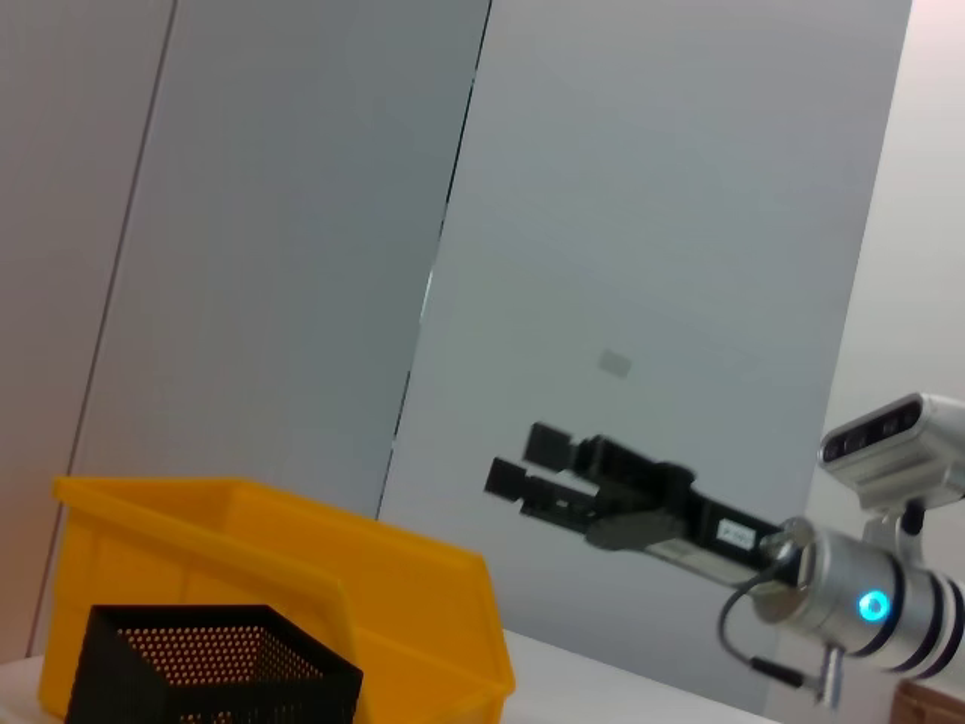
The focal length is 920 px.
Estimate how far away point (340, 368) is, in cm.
79.1
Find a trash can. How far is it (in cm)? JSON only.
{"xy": [300, 590], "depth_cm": 38.6}
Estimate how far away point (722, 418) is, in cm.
87.5
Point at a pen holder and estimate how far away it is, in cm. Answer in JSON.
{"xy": [210, 664], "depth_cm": 35.0}
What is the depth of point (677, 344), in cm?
88.3
